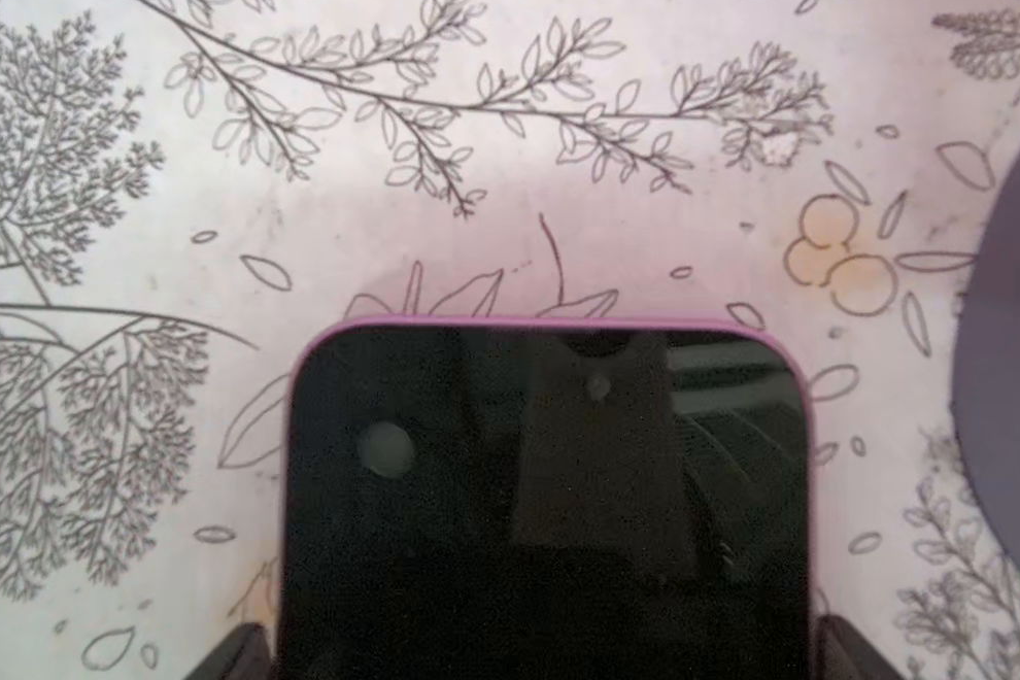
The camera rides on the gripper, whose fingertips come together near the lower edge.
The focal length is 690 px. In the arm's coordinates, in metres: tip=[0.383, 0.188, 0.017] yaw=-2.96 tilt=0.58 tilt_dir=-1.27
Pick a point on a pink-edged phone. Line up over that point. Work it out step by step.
Pink-edged phone: at (542, 522)
Where the gripper would land: (531, 663)
Offset right in the picture ~ 0.001 m
Offset up in the picture ~ 0.018 m
Picture right, in the arm's axes = (cos(yaw), sin(yaw)) = (cos(-2.96), sin(-2.96)) = (-0.984, -0.181)
Picture up, in the arm's axes = (-sin(yaw), cos(yaw)) = (0.181, -0.984)
Move = offset right * picture right + offset up * picture up = 0.001 * (-0.984, -0.181) + 0.018 * (0.181, -0.984) = (0.002, -0.018) m
Goal = tip + move = (0.383, 0.188) + (0.002, -0.018) = (0.385, 0.170) m
Length of the move = sqrt(0.002**2 + (-0.018)**2) = 0.018 m
Lined up to begin with (within 0.02 m)? 0.018 < 0.02, so yes
